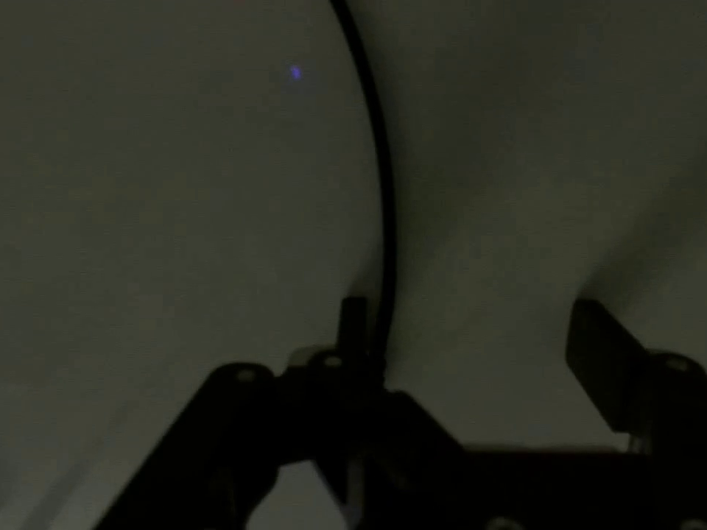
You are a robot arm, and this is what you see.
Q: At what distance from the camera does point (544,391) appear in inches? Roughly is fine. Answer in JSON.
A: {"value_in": 7}
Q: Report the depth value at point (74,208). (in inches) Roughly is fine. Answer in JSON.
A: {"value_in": 6}
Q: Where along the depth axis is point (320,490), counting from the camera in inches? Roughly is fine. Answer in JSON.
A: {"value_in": 7}
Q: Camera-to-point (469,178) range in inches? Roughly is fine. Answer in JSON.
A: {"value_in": 6}
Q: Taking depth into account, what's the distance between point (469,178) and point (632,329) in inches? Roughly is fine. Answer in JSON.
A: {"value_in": 3}
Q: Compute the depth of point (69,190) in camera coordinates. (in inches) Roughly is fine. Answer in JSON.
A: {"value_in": 6}
